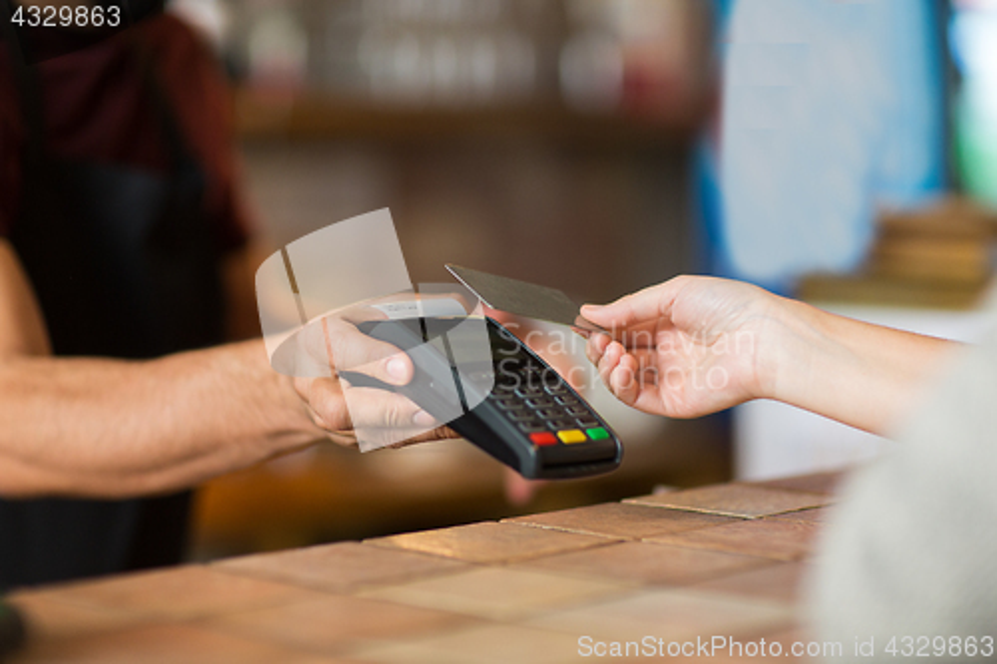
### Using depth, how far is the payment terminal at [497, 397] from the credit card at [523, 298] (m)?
0.071 m

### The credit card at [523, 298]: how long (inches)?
3.3 in

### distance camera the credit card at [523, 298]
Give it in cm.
81.4 cm

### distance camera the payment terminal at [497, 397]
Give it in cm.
76.3 cm

